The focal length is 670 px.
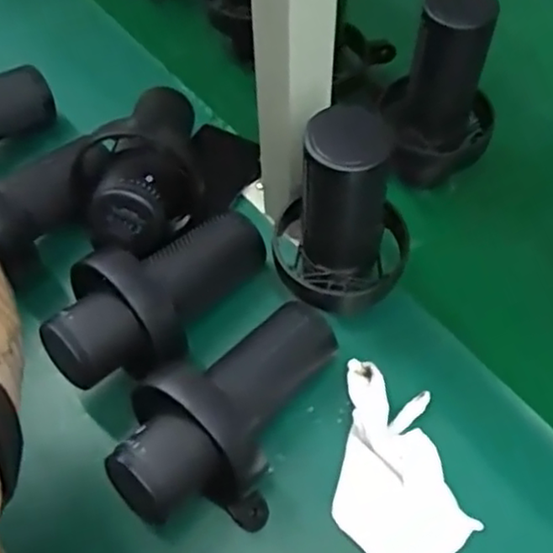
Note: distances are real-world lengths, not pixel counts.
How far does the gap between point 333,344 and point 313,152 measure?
0.158m

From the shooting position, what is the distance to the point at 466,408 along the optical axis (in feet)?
1.554

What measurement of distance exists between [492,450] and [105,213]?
12.64 inches

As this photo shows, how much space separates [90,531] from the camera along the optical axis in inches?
18.62

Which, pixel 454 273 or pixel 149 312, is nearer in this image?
pixel 149 312

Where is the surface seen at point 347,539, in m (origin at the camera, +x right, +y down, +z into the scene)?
(0.047, 0.173, 0.436)

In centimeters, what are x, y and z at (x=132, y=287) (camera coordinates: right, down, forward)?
(-9.7, 0.7, 45.2)

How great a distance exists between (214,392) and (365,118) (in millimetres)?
190

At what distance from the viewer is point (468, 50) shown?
499 mm

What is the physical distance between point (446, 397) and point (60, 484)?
0.288 meters

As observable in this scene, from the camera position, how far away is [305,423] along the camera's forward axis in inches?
19.20

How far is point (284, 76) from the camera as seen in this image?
1.446 ft

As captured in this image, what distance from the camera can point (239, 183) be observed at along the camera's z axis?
605 mm

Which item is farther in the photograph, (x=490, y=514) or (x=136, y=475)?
(x=490, y=514)

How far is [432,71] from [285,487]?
0.331 meters

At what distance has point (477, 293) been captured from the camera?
0.887 m

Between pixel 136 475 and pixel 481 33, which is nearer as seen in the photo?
pixel 136 475

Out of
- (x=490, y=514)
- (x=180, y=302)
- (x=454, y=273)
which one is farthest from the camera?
(x=454, y=273)

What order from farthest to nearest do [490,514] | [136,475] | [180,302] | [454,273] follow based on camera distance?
[454,273], [180,302], [490,514], [136,475]

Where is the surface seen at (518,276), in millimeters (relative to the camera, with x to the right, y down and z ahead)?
(316, -1, 869)

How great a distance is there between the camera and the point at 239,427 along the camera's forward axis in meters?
0.411

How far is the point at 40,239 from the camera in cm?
53.6

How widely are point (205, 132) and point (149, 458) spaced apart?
0.337 meters
